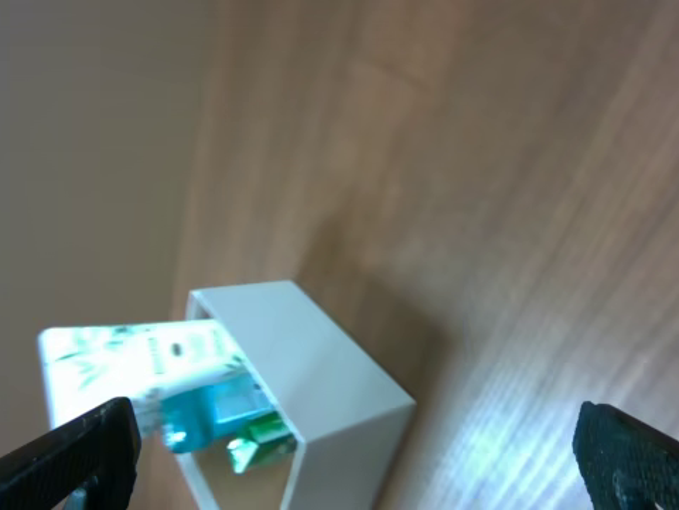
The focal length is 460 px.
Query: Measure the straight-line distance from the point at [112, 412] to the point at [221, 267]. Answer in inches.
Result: 20.7
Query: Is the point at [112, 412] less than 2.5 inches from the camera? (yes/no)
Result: No.
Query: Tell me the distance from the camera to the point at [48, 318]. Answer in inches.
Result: 25.4
